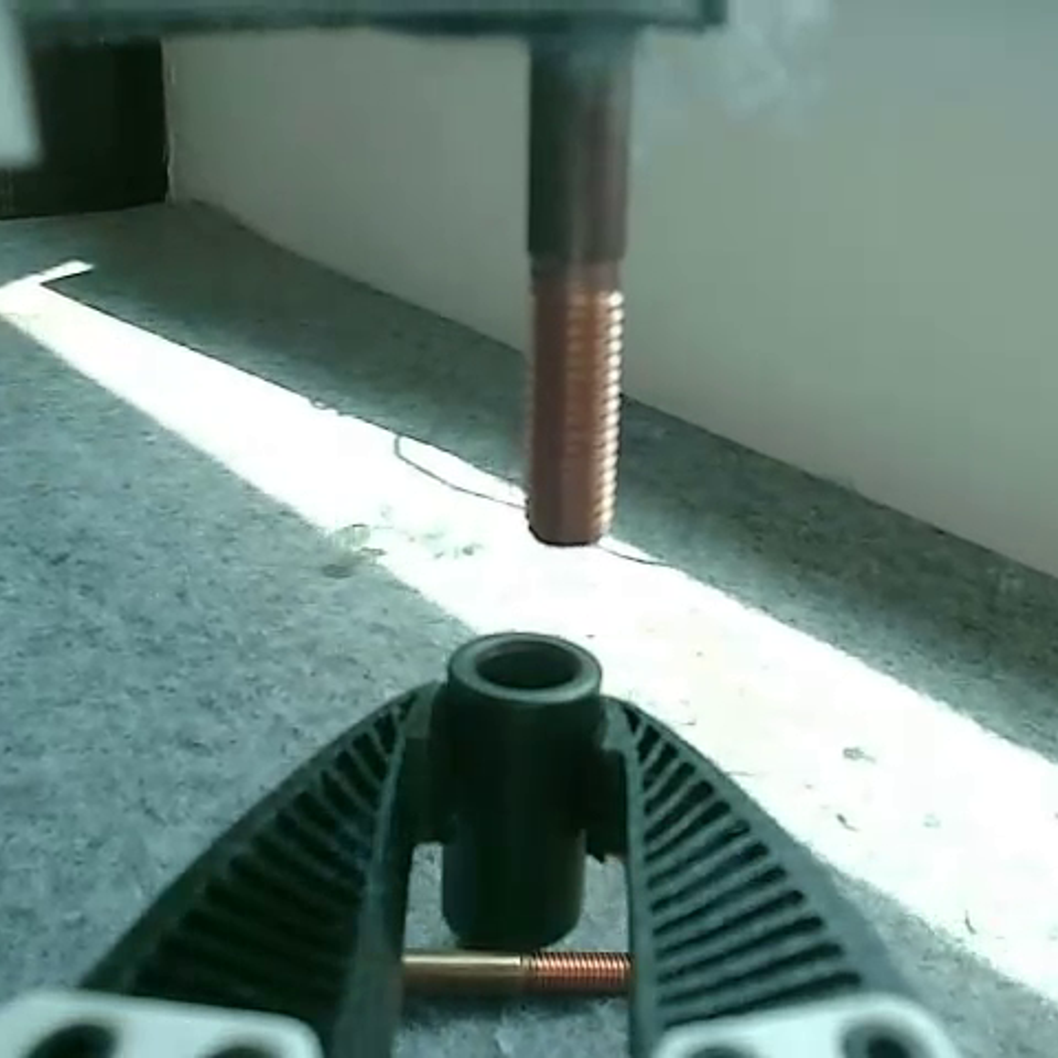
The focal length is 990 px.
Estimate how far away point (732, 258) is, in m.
0.48
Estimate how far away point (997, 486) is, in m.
0.44
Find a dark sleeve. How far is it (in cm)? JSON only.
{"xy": [521, 772], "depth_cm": 11.7}
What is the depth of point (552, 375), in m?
0.10
